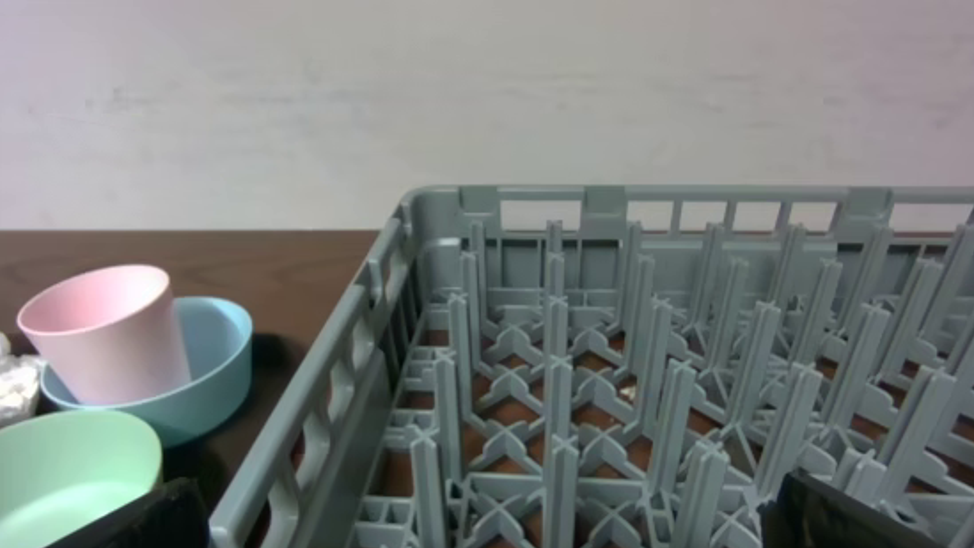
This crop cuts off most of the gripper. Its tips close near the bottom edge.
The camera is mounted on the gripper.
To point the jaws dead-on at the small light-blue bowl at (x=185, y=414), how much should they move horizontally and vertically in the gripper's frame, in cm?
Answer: Shift 17.1 cm to the left and 11.9 cm down.
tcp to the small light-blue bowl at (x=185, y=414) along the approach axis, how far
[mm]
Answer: Still 207 mm.
